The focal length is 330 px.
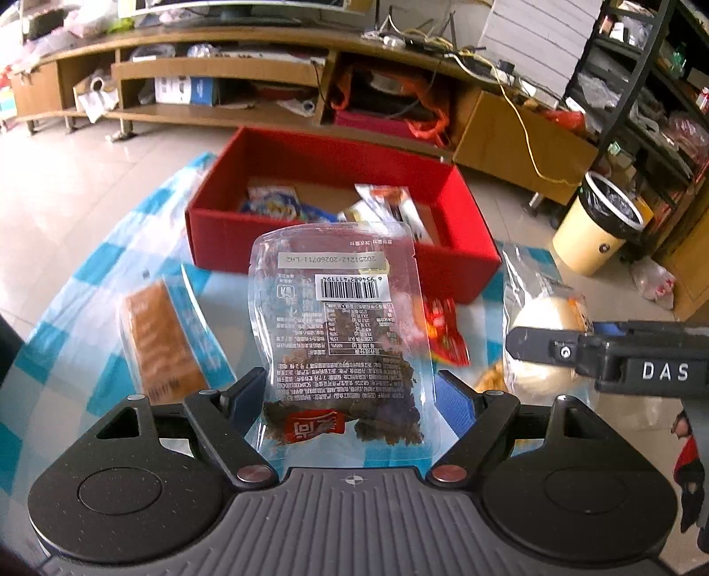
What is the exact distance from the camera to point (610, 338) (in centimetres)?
10.6

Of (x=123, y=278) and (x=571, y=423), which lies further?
(x=123, y=278)

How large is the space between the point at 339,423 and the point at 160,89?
1.18 m

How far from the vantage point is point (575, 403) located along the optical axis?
82 mm

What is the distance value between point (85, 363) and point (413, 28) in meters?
1.27

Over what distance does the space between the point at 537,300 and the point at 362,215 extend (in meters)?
0.22

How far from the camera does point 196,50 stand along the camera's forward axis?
657mm

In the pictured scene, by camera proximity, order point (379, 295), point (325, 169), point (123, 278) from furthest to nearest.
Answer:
point (325, 169) > point (123, 278) > point (379, 295)

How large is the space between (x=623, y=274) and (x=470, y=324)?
1215mm

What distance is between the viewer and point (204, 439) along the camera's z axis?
0.226 feet

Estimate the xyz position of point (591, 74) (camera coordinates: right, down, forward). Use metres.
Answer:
(0.900, -0.854, 0.782)

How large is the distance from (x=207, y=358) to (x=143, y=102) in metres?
1.12

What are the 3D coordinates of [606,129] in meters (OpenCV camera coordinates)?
(0.822, -0.554, 0.732)

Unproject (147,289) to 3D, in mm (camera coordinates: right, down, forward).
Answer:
(-163, -8, 227)

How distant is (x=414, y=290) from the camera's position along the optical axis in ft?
0.54

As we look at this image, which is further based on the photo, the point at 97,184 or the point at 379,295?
the point at 97,184

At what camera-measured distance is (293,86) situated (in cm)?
90.5

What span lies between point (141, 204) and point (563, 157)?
1.03 m

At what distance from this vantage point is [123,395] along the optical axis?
0.673 ft

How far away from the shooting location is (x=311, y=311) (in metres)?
0.15

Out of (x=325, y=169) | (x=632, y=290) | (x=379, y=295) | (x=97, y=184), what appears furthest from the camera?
(x=632, y=290)

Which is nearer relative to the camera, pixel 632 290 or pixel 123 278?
pixel 123 278

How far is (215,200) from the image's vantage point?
29.5cm
